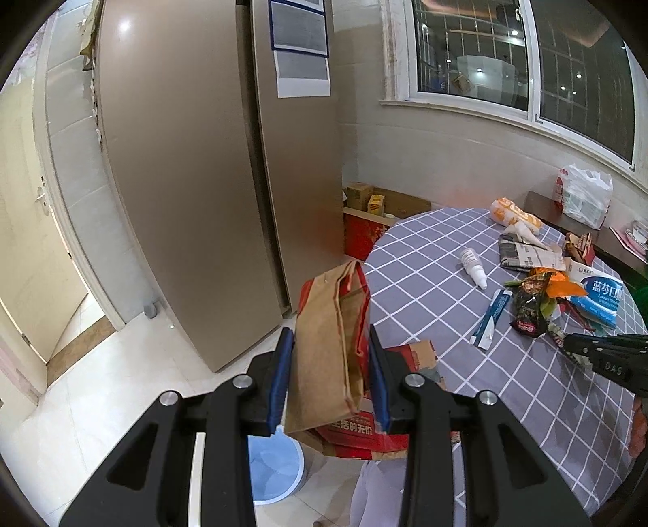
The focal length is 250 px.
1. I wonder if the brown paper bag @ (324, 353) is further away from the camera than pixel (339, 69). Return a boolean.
false
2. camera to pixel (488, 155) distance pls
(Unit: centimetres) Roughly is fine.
93
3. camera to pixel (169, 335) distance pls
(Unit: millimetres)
1092
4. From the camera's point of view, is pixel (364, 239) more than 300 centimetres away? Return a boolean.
false
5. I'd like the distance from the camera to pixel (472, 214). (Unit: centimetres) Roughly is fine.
43
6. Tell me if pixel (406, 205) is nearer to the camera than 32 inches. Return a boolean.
false
